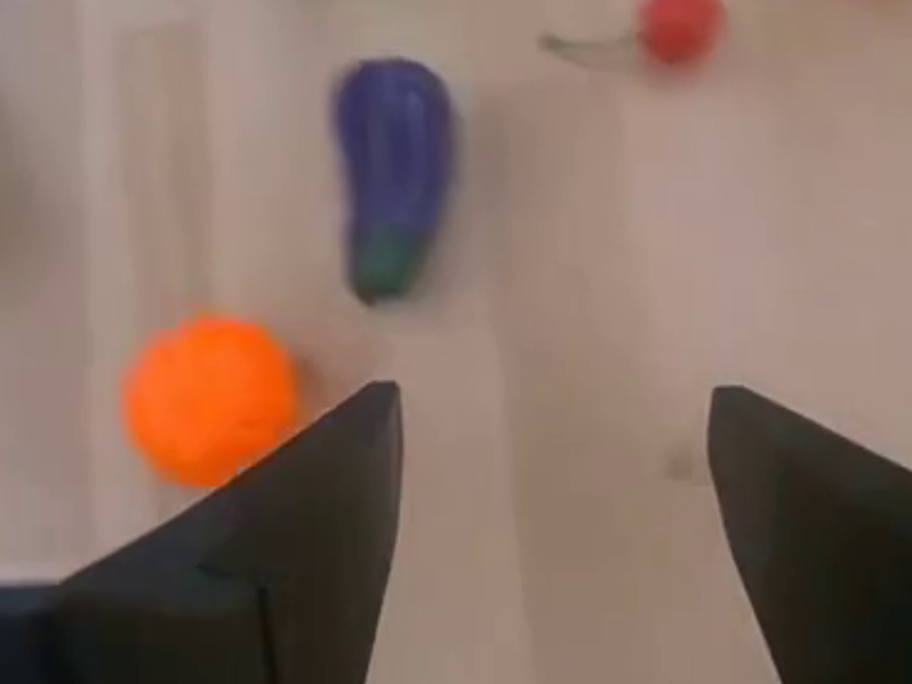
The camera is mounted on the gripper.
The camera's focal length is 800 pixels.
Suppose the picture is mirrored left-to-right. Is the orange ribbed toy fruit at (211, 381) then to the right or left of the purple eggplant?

right

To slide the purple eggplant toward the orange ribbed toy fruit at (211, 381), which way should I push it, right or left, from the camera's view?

left

